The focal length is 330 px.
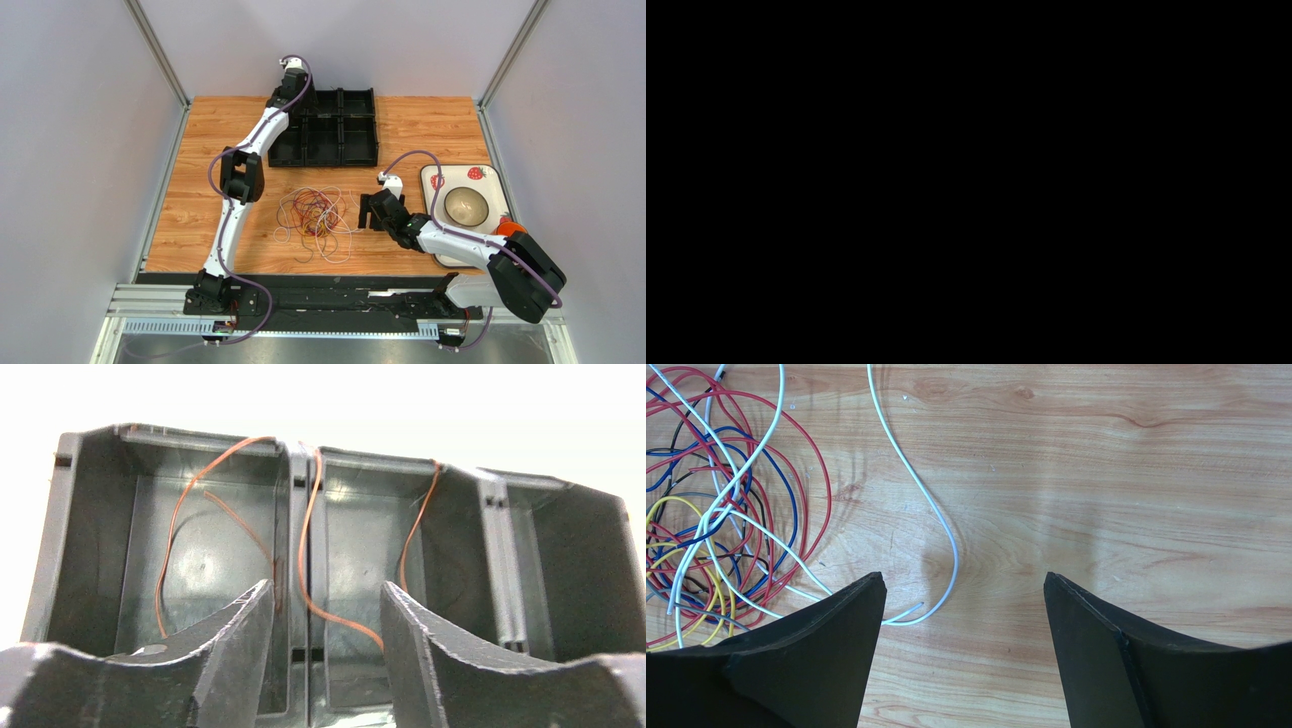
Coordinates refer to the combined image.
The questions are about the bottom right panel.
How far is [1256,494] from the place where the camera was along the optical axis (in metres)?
0.150

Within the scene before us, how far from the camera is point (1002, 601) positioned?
6.95 inches

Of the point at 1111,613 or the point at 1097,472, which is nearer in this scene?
the point at 1111,613

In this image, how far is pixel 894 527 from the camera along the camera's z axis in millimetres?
184

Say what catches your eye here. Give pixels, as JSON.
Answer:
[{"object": "white cable", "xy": [936, 510]}]

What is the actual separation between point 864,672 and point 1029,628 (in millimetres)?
90

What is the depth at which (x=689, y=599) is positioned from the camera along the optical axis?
209 mm

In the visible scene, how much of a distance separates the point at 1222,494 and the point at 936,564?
0.145 m

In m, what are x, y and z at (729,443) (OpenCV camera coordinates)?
(-0.145, -0.063, 0.199)

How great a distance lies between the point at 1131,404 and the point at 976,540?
0.331 ft

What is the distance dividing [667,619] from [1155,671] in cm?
28.6

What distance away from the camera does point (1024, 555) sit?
0.172 meters

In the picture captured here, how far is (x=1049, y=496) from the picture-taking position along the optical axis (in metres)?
0.167

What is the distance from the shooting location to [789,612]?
0.201 meters

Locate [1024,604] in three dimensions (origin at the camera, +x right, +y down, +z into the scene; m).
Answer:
(0.032, 0.032, 0.174)

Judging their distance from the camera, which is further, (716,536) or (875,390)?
(716,536)

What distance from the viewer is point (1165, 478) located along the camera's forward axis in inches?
6.16

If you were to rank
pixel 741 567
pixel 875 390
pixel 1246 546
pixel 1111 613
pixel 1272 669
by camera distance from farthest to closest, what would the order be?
pixel 741 567, pixel 875 390, pixel 1246 546, pixel 1111 613, pixel 1272 669
